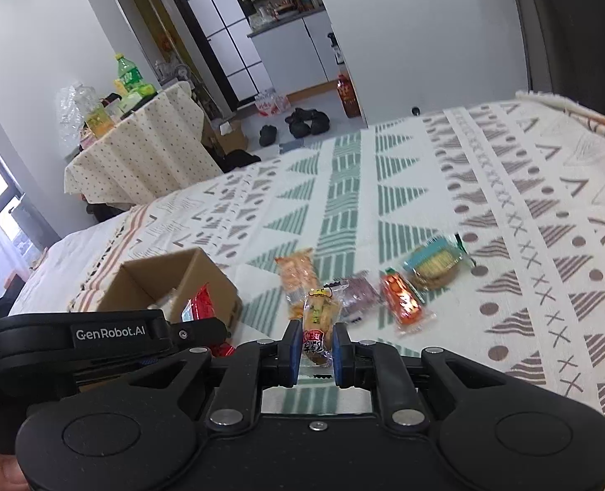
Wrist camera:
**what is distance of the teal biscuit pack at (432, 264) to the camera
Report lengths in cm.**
About 27.3 cm.

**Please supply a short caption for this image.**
Robotic gripper holding a wrapped snack

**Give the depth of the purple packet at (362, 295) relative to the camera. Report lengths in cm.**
About 27.3 cm.

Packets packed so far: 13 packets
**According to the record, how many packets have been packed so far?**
13 packets

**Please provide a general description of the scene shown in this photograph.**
A black gripper holds a small packaged item above a bed or similar surface covered with a patterned white and green cloth. Several other wrapped packets lie on the cloth, and an open cardboard box stands to the left. In the background are a cloth-covered table with bottles on it, some dark footwear on the floor and a doorway.

